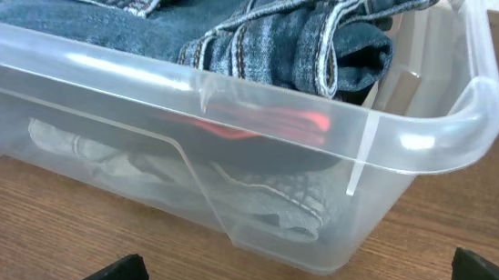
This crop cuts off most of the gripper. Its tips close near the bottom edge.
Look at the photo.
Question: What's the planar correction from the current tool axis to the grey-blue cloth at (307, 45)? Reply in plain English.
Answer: Aligning the claw with the grey-blue cloth at (307, 45) in the gripper frame takes 7 millimetres right and 66 millimetres up.

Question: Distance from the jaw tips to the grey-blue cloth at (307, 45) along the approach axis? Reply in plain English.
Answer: The fingertips would come level with the grey-blue cloth at (307, 45) after a forward move of 37 millimetres.

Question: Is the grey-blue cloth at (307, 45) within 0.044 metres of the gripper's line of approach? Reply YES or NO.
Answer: NO

